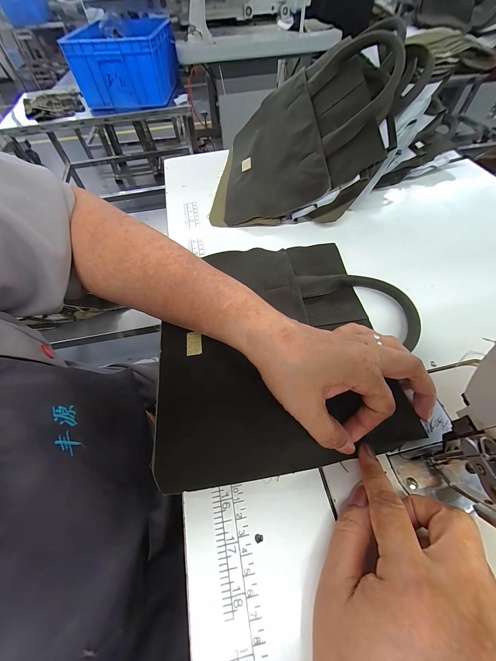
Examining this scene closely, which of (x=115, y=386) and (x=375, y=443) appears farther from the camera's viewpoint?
(x=115, y=386)

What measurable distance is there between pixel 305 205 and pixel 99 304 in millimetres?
516

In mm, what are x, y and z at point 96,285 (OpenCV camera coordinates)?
(-138, -41, 223)

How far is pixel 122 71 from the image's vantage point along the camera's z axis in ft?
3.29

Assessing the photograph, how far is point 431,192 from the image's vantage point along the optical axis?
1.304 feet

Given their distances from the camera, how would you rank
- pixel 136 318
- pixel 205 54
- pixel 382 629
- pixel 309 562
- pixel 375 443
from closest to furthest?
pixel 382 629 < pixel 309 562 < pixel 375 443 < pixel 136 318 < pixel 205 54

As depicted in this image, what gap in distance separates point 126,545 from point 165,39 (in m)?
1.76

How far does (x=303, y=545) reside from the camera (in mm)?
165

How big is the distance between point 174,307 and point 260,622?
8.36 inches

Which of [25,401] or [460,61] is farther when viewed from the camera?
[460,61]

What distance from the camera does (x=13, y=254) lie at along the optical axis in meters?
0.18

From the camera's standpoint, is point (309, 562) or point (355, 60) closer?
point (309, 562)

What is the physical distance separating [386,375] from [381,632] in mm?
140

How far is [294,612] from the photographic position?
0.15m

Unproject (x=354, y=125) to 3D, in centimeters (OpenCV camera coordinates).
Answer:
(13.3, -25.5, 30.5)

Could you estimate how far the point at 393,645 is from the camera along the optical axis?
10.5 centimetres

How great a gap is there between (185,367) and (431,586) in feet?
0.69

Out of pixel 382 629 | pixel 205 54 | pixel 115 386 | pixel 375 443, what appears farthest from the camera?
pixel 205 54

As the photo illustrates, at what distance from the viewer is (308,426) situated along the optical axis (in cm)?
17.3

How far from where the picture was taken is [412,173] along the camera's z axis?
0.40 metres

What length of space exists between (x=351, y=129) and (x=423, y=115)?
0.312 feet

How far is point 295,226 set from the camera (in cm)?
35.7

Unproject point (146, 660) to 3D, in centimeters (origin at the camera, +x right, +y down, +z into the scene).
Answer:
(-10.3, 33.5, 24.9)
